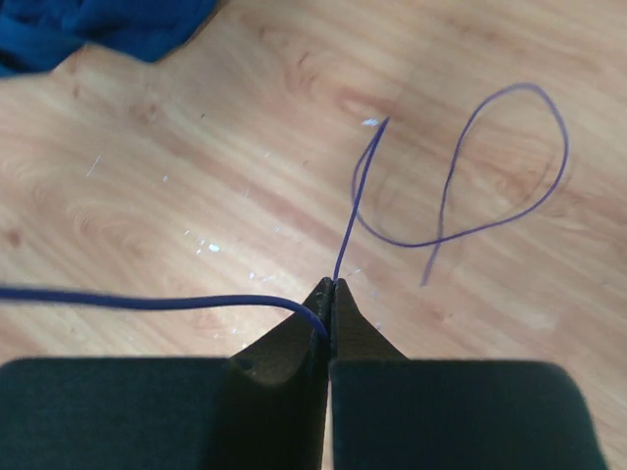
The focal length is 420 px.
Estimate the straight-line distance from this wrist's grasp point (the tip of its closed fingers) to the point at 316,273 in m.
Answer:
0.163

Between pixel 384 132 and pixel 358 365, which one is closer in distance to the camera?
pixel 358 365

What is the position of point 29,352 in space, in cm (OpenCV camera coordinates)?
(-25.0, 10.5, 39.4)

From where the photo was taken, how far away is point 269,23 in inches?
12.66

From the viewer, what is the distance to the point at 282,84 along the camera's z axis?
0.319 metres

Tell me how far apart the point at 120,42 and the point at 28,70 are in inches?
3.83

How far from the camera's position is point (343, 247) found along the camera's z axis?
30.6 centimetres

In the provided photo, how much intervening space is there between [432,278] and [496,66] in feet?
0.494

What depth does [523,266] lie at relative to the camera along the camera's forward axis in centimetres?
26.8

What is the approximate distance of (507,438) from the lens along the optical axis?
2.9cm

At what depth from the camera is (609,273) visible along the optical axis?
0.828 feet

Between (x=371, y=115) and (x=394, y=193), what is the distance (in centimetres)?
5.9

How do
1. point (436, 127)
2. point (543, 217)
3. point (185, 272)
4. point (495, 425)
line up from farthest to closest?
point (185, 272) > point (436, 127) > point (543, 217) > point (495, 425)

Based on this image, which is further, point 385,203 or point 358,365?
point 385,203

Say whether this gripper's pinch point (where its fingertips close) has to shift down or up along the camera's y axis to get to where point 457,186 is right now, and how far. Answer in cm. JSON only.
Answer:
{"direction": "up", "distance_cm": 5.2}

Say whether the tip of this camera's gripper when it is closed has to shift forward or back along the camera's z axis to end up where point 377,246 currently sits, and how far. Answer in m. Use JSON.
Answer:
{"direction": "forward", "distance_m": 0.149}

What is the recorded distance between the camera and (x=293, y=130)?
31.7 cm

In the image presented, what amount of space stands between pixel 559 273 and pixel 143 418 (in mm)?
288

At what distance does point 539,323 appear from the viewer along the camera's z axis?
0.871 ft

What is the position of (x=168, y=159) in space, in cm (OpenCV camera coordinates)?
(-11.5, -6.1, 34.9)

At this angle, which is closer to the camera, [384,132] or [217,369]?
[217,369]

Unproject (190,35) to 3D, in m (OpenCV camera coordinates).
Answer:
(-0.096, -0.158, 0.339)

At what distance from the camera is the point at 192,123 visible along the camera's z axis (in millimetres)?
342

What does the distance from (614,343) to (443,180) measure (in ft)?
0.497

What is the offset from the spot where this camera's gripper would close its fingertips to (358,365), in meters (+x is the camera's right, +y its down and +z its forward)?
(-0.004, -0.008, -0.116)

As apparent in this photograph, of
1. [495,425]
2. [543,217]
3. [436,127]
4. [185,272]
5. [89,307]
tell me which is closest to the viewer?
[495,425]

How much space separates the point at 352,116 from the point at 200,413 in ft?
0.955
